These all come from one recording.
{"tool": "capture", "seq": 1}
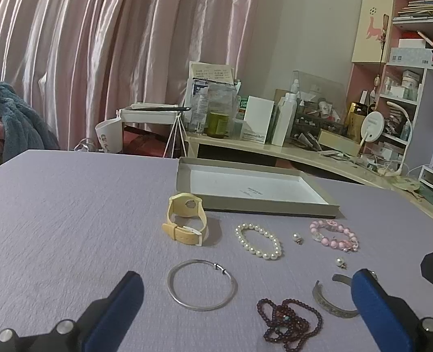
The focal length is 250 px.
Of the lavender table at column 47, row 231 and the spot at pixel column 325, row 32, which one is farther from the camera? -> spot at pixel column 325, row 32
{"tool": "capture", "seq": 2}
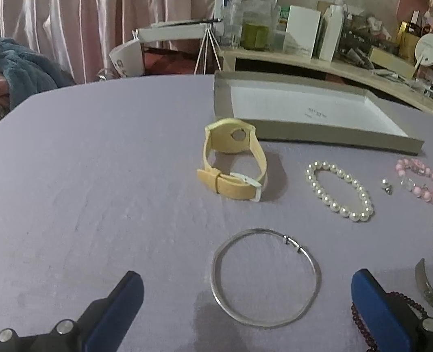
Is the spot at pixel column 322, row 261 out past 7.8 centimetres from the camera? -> yes
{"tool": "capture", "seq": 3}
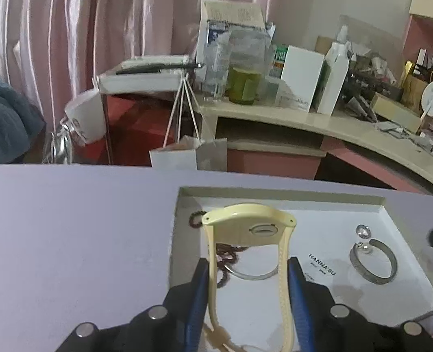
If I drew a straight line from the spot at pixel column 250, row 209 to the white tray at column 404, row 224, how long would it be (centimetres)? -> 29.8
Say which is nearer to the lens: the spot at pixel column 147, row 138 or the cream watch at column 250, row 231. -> cream watch at column 250, row 231
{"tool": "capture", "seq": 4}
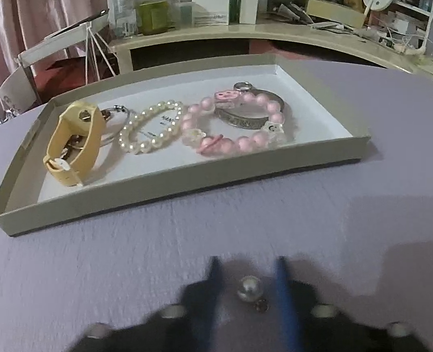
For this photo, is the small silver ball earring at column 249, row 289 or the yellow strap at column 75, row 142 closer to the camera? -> small silver ball earring
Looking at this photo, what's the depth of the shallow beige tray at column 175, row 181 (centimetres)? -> 15.3
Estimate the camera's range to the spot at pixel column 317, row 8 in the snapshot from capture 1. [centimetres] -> 114.0
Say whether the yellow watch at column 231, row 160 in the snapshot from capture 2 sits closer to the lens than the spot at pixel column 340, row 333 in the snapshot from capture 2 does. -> no
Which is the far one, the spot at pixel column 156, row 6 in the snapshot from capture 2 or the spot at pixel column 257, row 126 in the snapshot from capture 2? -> spot at pixel column 156, row 6 in the snapshot from capture 2
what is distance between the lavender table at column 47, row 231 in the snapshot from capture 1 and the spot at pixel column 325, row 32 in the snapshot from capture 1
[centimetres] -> 155.9
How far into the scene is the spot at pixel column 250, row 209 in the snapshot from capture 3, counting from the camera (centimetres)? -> 12.0
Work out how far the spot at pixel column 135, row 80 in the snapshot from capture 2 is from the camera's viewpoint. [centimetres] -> 45.8
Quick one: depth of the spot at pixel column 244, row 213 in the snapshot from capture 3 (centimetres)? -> 11.9
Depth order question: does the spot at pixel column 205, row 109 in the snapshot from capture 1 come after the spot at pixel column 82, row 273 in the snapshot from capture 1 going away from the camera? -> yes
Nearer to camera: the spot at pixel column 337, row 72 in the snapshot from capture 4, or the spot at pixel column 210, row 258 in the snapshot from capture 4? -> spot at pixel column 210, row 258 in the snapshot from capture 4
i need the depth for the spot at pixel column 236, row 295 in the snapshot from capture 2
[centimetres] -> 13.9
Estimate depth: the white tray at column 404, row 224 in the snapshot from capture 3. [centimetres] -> 27.8
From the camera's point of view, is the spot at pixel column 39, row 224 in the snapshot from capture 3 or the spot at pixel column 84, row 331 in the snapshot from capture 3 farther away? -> spot at pixel column 39, row 224 in the snapshot from capture 3
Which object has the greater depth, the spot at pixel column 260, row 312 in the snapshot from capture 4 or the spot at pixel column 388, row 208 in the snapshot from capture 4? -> spot at pixel column 388, row 208 in the snapshot from capture 4
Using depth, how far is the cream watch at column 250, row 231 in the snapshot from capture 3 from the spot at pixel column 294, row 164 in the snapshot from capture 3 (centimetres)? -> 65.2
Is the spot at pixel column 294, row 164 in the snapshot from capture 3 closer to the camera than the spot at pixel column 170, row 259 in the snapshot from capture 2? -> no
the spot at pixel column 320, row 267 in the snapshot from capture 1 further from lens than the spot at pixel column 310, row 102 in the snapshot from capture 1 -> no
